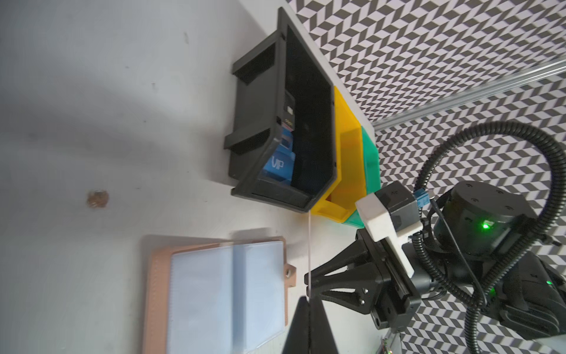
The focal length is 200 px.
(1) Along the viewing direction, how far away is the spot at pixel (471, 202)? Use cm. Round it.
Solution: 19 cm
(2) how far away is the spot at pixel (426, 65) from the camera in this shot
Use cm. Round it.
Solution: 60 cm
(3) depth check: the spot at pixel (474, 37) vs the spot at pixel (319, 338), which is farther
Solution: The spot at pixel (474, 37)
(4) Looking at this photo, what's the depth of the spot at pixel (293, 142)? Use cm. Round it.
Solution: 31 cm
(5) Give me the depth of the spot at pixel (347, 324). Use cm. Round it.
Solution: 42 cm
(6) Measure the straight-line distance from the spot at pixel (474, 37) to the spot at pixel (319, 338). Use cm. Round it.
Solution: 77 cm
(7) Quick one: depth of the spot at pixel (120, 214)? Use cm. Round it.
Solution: 14 cm
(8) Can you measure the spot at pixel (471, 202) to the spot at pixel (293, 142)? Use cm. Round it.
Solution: 23 cm
